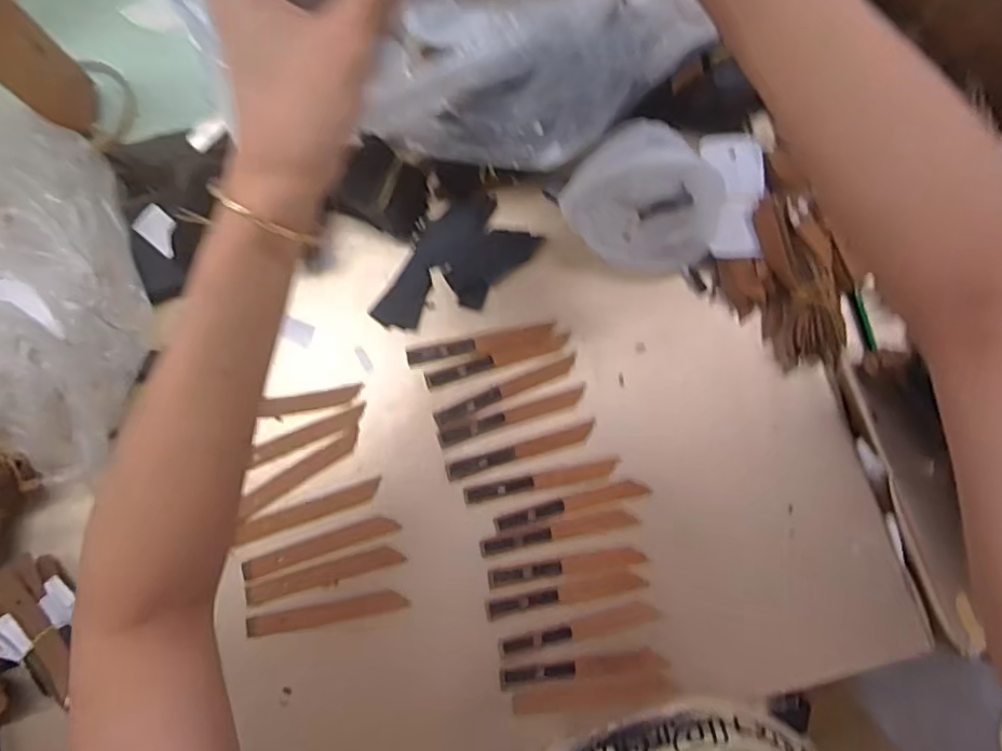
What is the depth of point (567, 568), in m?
0.484
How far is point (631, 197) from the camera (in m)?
0.468
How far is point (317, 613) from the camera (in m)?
0.481
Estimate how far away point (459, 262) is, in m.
0.527
